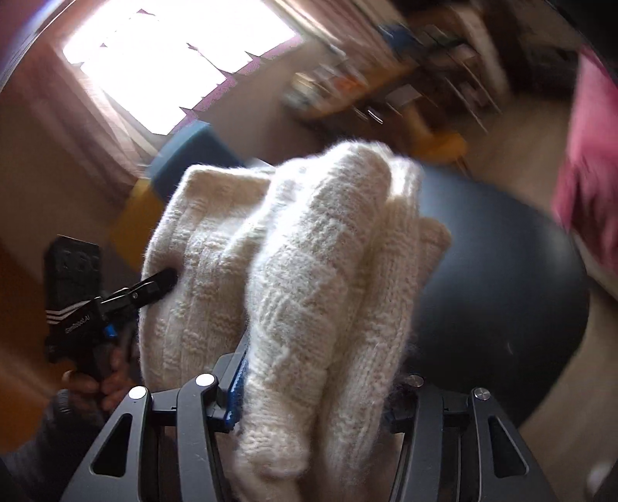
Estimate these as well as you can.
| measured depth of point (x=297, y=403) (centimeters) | 6.9 |
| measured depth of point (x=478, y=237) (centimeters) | 16.3 |
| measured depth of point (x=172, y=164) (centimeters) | 86.4 |
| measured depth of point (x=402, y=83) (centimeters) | 76.7 |
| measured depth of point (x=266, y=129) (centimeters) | 110.9 |
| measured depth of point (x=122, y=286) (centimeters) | 102.6 |
